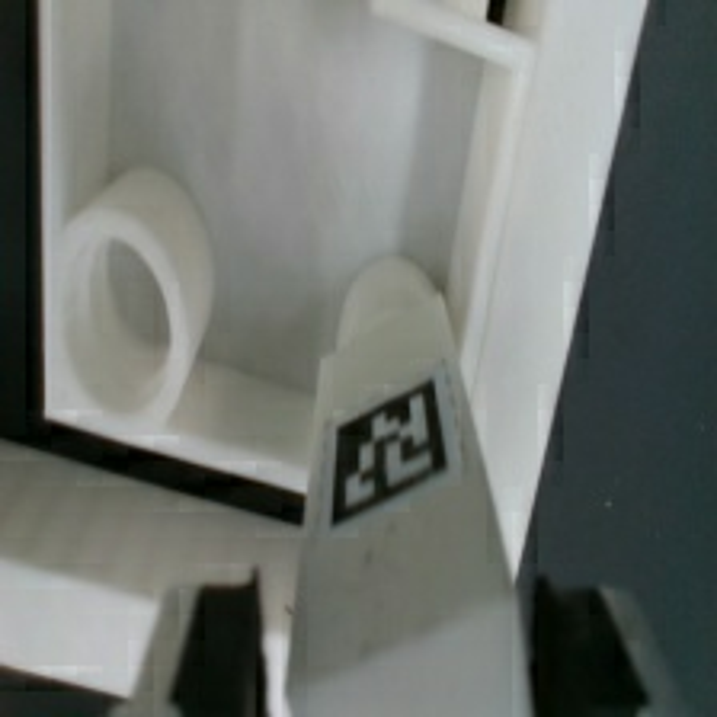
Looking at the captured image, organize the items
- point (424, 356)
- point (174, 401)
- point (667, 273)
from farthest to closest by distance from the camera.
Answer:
1. point (667, 273)
2. point (174, 401)
3. point (424, 356)

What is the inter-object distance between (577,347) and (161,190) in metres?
0.12

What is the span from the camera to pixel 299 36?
132 mm

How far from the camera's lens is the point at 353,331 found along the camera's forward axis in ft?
0.44

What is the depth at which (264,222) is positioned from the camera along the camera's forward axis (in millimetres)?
142

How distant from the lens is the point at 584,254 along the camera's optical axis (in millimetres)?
117

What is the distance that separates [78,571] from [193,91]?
79 millimetres

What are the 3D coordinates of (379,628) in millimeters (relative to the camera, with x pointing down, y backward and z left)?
(21, -68, -2)

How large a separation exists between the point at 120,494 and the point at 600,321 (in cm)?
14.9

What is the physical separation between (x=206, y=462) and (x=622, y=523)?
134 millimetres

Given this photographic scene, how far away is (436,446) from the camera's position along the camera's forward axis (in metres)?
0.09

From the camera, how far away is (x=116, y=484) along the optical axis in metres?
0.16

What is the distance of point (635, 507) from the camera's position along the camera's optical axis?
16.8 cm

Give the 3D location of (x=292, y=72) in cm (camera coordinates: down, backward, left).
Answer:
(-4.2, -13.4, 1.9)

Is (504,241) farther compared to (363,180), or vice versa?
(363,180)

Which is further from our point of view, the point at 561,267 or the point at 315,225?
the point at 315,225

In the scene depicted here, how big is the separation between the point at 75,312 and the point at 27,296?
34 millimetres

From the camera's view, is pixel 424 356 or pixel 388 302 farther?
pixel 388 302

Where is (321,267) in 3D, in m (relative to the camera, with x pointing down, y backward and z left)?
(-0.014, -0.146, 0.012)

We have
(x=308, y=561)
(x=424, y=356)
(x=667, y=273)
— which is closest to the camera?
(x=308, y=561)

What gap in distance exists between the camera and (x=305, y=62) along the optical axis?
0.13 meters

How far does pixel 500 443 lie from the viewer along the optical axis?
0.13 meters

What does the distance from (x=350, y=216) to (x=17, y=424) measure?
0.11 meters
